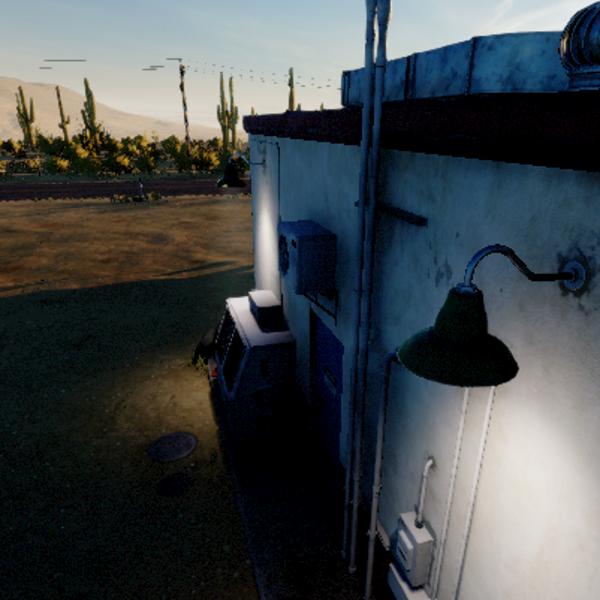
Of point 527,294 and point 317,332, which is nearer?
point 527,294

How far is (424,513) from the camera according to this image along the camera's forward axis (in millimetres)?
3236

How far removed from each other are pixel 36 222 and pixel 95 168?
61.9 feet

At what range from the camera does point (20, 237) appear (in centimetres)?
2067

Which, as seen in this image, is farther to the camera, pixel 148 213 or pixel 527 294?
pixel 148 213

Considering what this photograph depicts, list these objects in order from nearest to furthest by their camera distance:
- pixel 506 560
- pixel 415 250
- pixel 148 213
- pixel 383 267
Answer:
pixel 506 560 < pixel 415 250 < pixel 383 267 < pixel 148 213

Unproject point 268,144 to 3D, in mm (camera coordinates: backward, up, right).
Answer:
(-7012, 2156, -414)

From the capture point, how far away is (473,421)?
102 inches

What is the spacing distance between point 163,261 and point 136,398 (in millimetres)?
9618

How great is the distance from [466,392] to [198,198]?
28.8 metres

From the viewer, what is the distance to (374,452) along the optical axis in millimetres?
4052

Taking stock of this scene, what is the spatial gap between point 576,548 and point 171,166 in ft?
165

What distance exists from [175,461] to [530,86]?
19.5 feet

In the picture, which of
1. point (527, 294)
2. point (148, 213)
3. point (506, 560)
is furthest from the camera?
point (148, 213)

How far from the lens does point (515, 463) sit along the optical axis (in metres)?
2.25

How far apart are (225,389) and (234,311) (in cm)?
120

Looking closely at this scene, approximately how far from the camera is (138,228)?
72.9 ft

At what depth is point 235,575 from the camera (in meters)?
4.75

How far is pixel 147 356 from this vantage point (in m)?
9.88

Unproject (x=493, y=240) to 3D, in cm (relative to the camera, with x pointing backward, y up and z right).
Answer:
(-234, 29, 96)

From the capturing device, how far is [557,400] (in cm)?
197

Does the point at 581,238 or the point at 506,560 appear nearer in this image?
the point at 581,238

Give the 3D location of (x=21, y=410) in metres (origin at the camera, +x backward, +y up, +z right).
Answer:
(-8.16, -1.86, -4.58)
